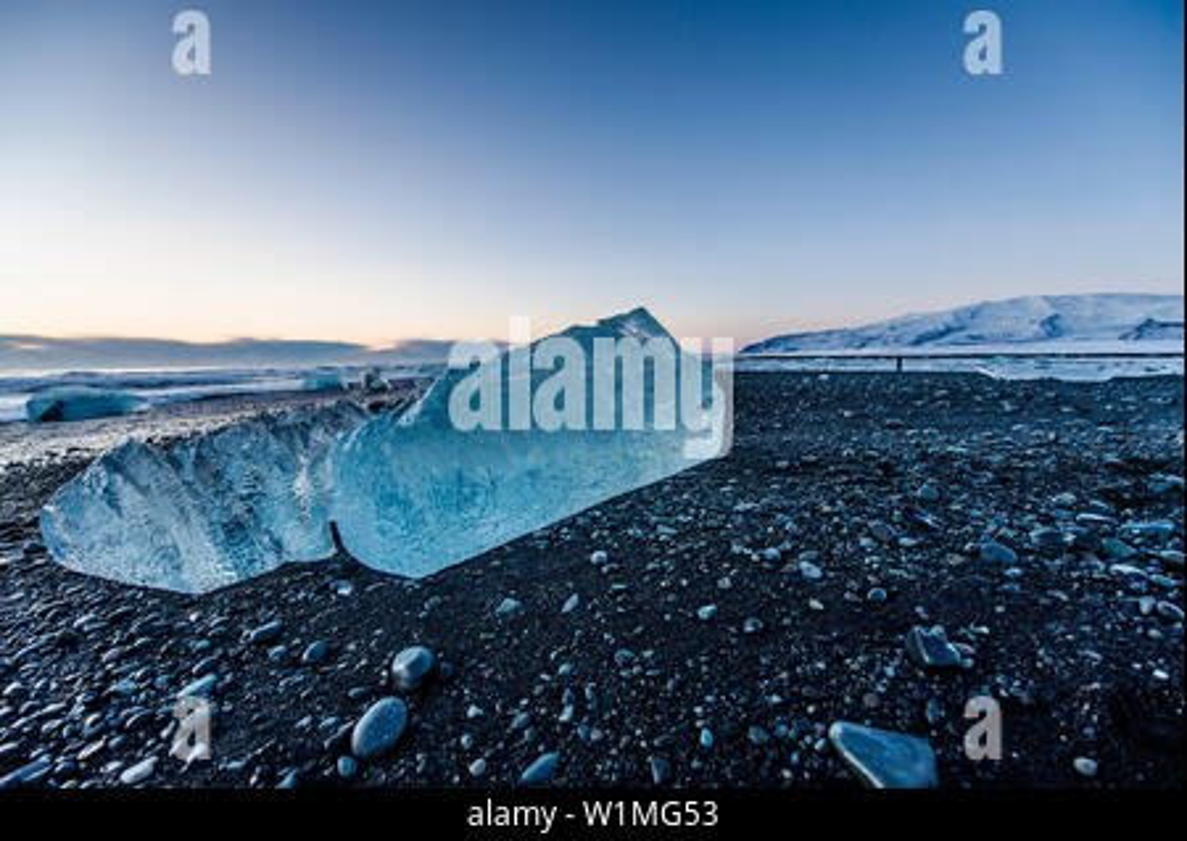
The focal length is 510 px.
Can you tell me which is farther away, the spot at x=940, y=707 or the spot at x=410, y=668?
Answer:
spot at x=410, y=668
How far does the smooth gray stone at x=884, y=757 lie from the point of view of this shot in m? No need to be exact.
Answer:
0.51
Quick one: depth of the spot at x=1172, y=670 in m? No need to be exact.
Answer:
0.53
